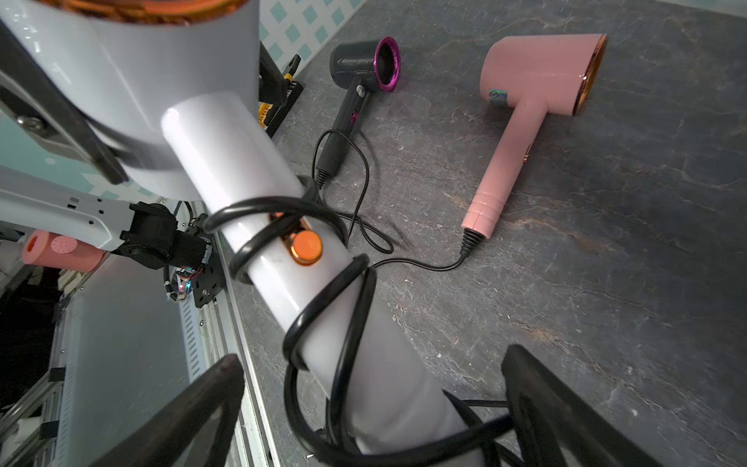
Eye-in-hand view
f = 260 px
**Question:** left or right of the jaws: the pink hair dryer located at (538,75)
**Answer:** Right.

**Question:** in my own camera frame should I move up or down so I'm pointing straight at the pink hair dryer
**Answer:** Up.

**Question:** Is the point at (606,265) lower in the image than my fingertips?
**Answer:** No.

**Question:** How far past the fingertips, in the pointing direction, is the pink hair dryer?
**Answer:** 26.9 cm.

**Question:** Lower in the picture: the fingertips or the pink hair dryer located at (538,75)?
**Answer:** The fingertips.

